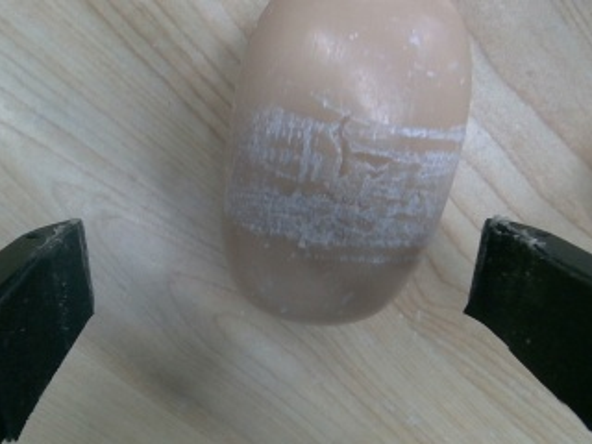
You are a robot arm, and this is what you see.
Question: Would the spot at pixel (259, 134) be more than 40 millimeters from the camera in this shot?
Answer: Yes.

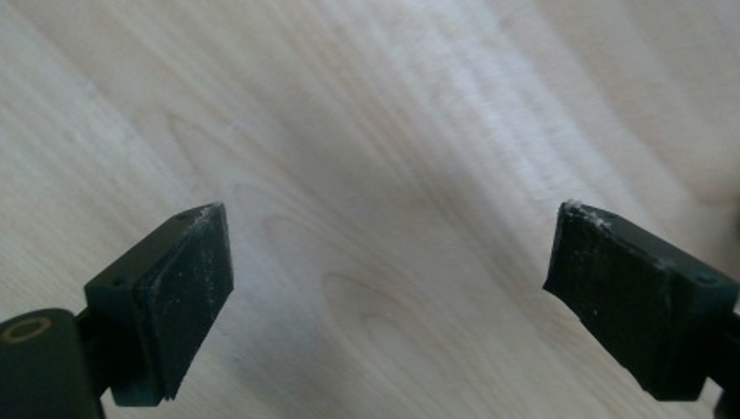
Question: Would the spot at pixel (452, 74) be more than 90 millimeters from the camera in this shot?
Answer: Yes.

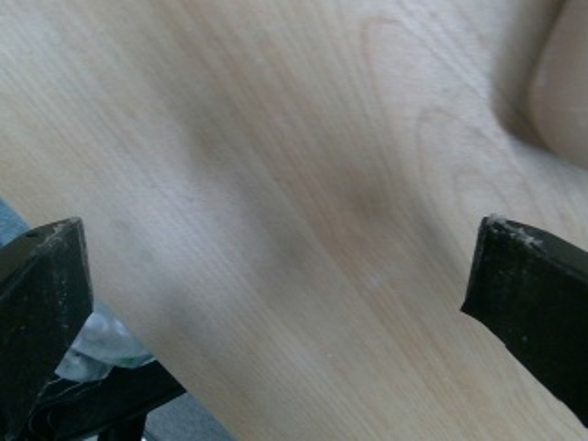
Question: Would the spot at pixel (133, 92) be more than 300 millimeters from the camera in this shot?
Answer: No.

